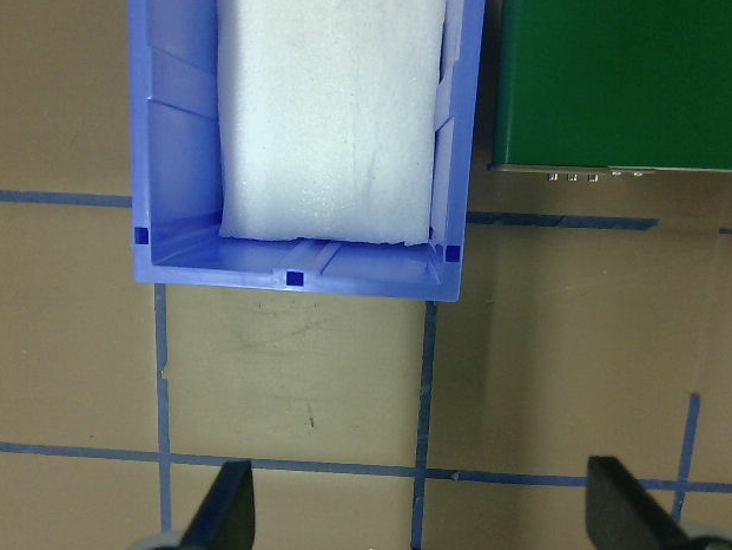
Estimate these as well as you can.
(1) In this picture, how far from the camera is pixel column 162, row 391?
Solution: 503 millimetres
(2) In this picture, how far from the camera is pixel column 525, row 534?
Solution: 514 millimetres
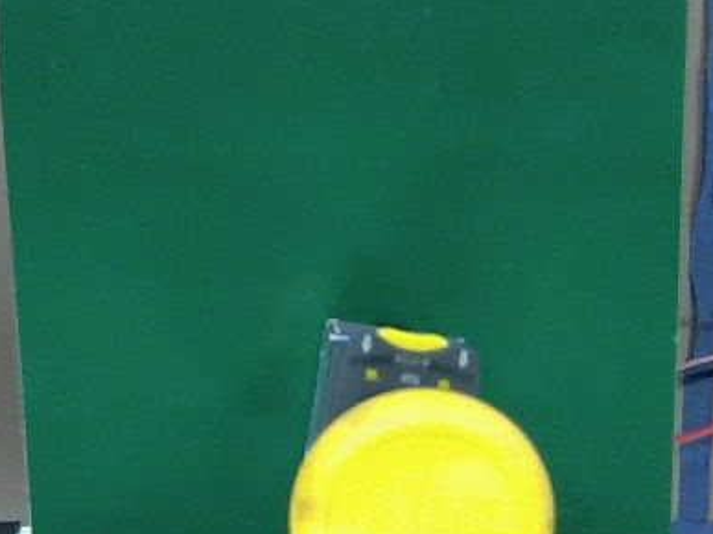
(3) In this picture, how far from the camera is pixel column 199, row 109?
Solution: 184 millimetres
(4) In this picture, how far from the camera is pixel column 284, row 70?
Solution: 185 millimetres
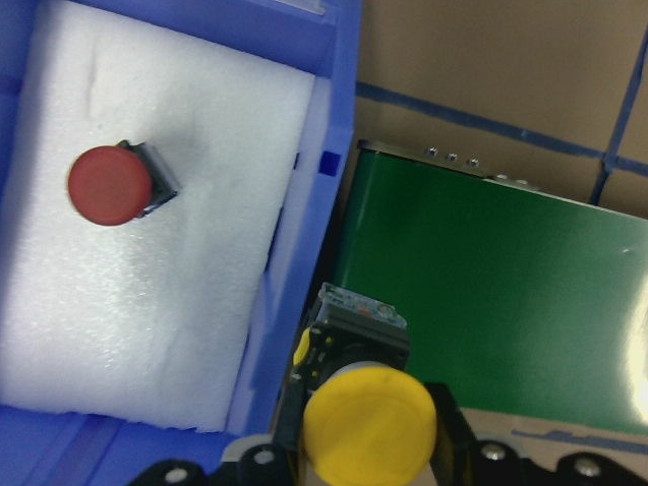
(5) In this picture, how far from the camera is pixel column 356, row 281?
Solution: 291 millimetres
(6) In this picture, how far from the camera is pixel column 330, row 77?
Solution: 238 millimetres
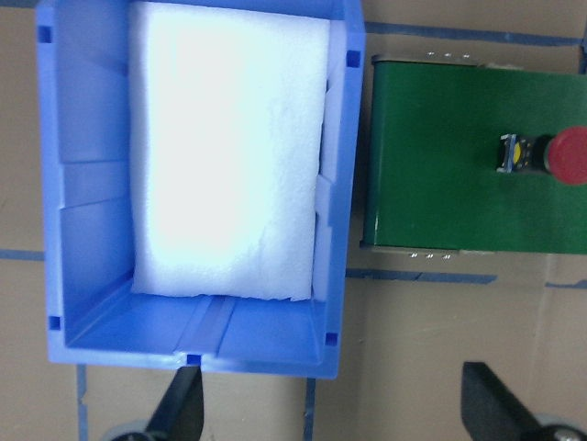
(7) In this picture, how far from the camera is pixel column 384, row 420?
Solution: 459 millimetres
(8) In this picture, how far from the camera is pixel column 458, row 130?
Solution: 341 millimetres
